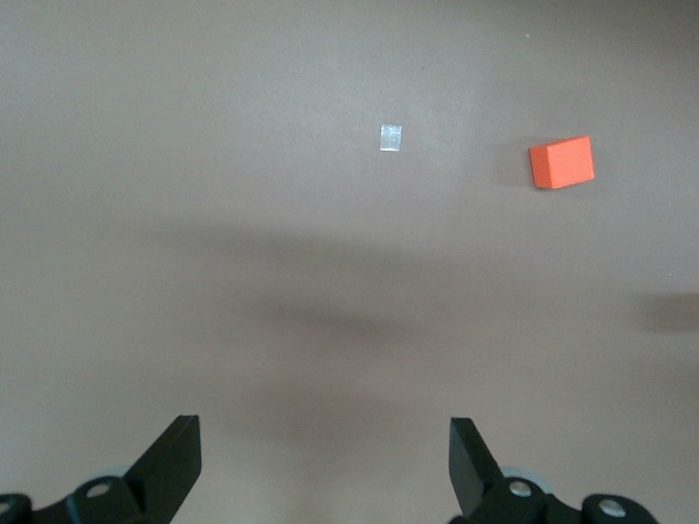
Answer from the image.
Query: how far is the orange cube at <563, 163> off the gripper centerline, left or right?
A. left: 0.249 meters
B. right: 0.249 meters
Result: B
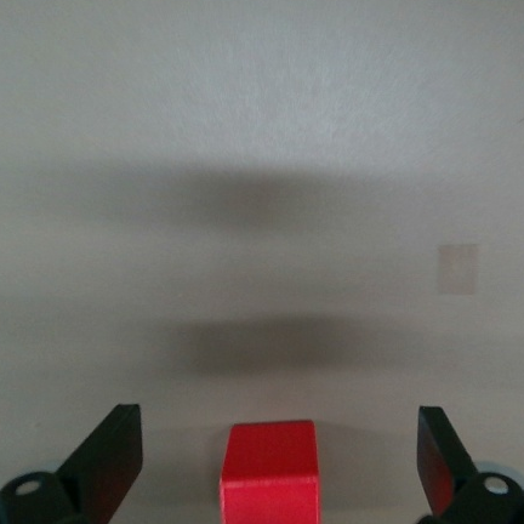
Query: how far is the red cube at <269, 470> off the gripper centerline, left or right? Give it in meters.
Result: Left: 0.011 meters
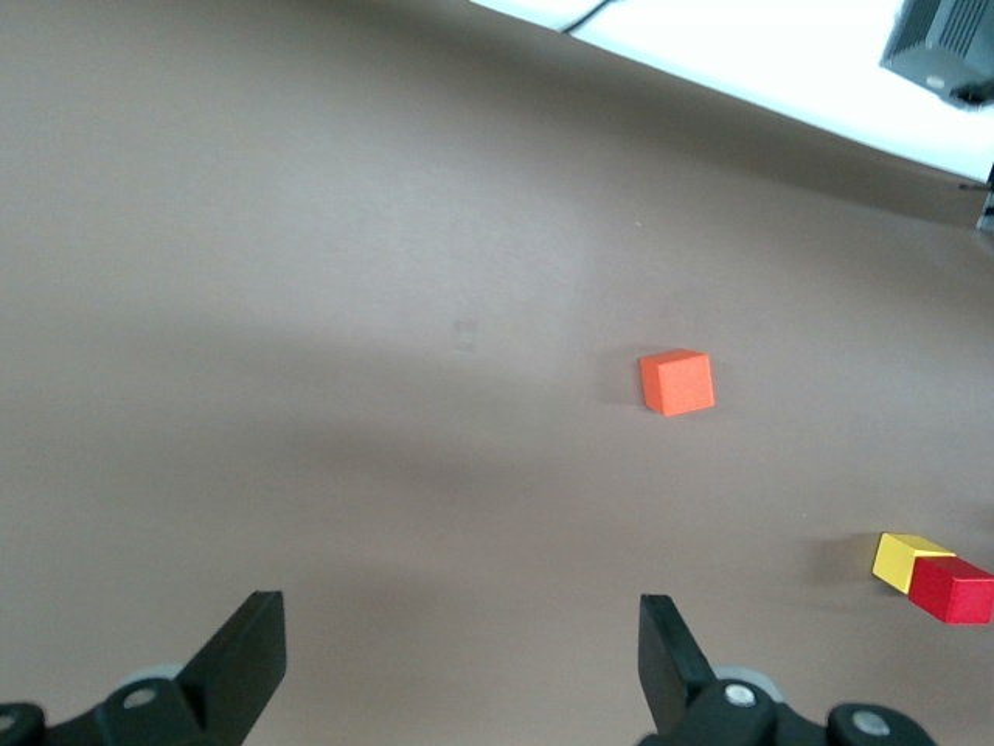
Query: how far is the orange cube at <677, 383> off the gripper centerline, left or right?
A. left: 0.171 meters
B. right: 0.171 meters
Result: B
